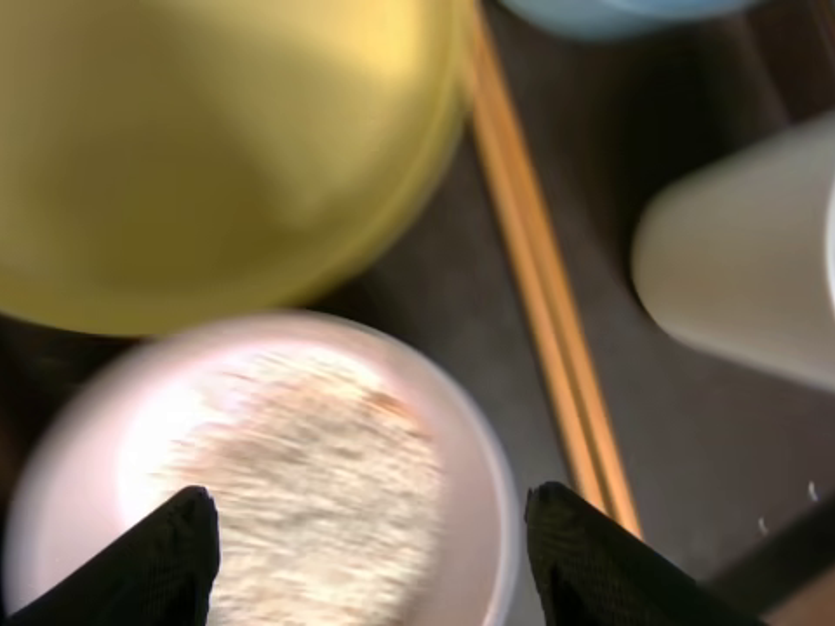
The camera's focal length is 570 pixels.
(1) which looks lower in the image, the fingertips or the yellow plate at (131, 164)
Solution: In the image, the fingertips appear lower than the yellow plate at (131, 164).
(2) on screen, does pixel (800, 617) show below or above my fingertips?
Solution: Pixel (800, 617) appears below the fingertips in the picture.
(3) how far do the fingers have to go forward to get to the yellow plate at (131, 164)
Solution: Estimated 105 mm.
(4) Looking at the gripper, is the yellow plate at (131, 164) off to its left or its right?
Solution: For the yellow plate at (131, 164), it's left.
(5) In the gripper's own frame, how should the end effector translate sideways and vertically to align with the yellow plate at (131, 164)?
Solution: The gripper should go 71 mm left and 37 mm up.
